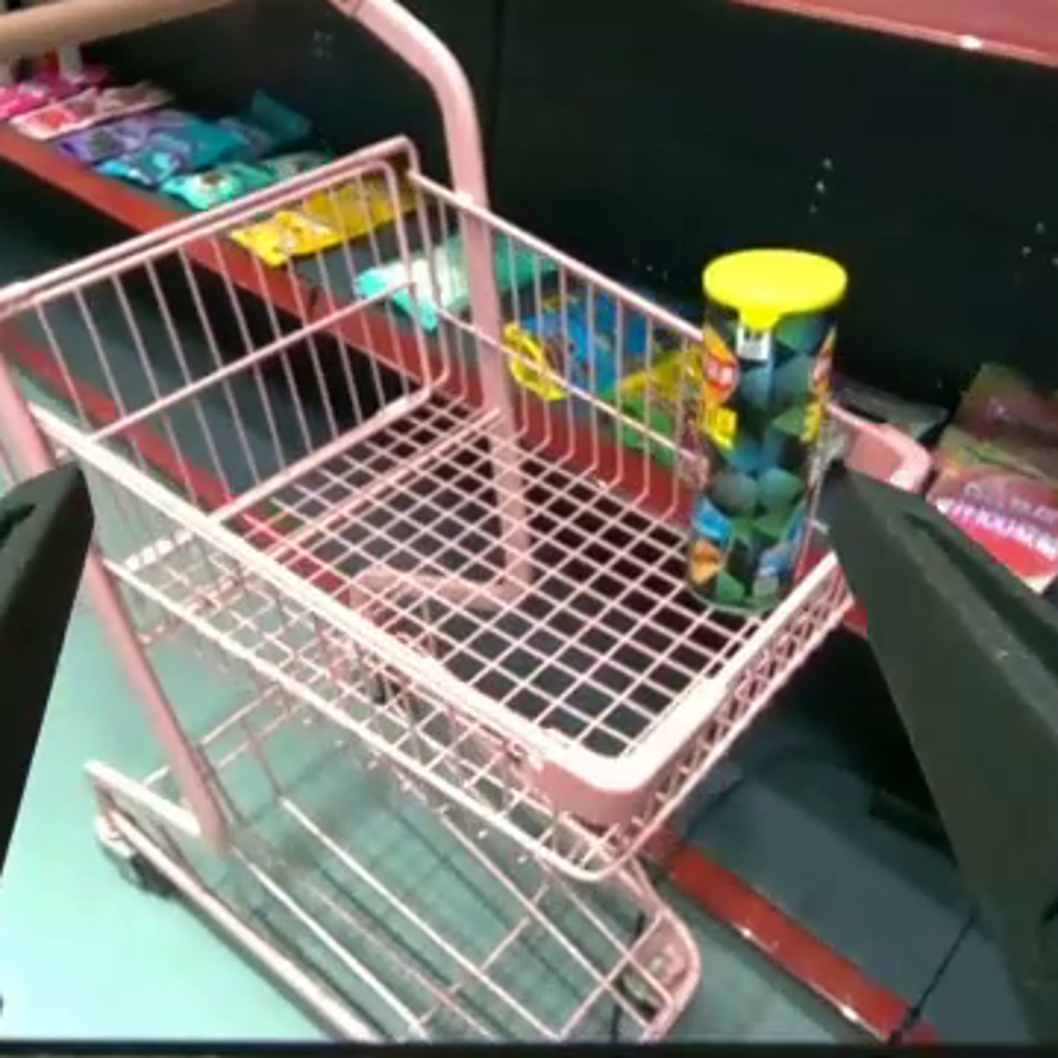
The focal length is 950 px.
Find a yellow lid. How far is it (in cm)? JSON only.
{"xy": [771, 283], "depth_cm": 47.7}
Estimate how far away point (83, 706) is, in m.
1.239
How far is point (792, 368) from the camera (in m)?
0.486
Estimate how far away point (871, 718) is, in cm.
110.2
